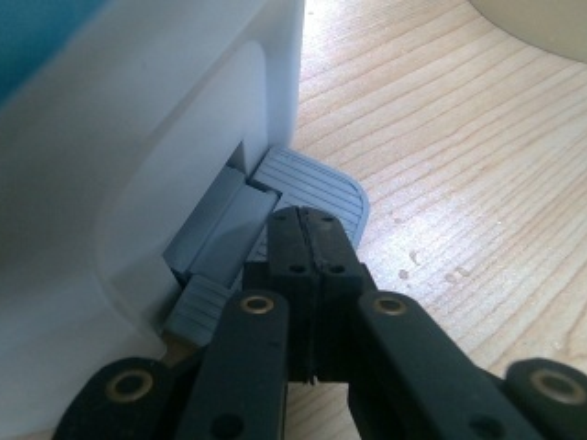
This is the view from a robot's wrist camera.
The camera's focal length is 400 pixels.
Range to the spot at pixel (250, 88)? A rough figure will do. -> 4in.
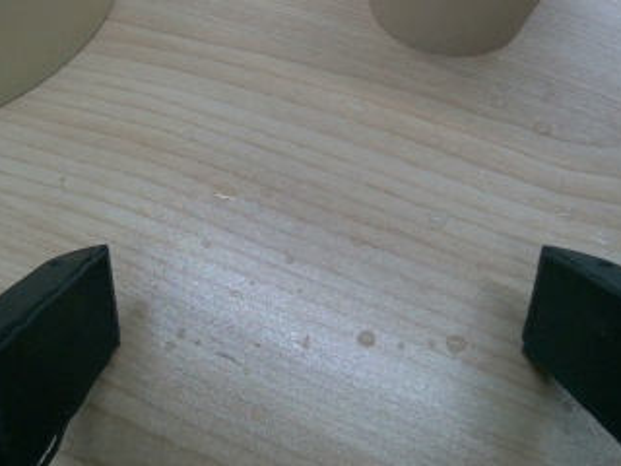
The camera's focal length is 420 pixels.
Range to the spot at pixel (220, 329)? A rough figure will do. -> 4in.
